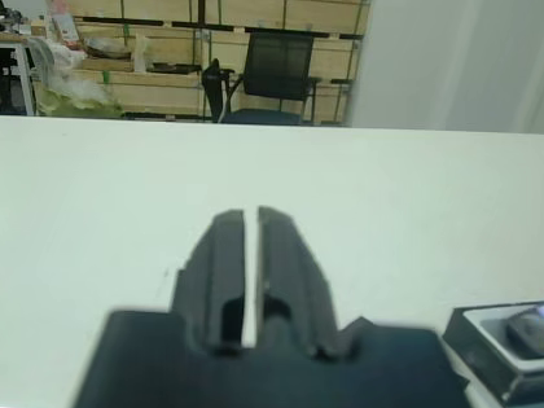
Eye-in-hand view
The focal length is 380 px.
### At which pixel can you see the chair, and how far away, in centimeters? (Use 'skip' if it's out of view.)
(276, 71), 244 cm

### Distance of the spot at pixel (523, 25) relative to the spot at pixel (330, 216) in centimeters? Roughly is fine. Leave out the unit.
281

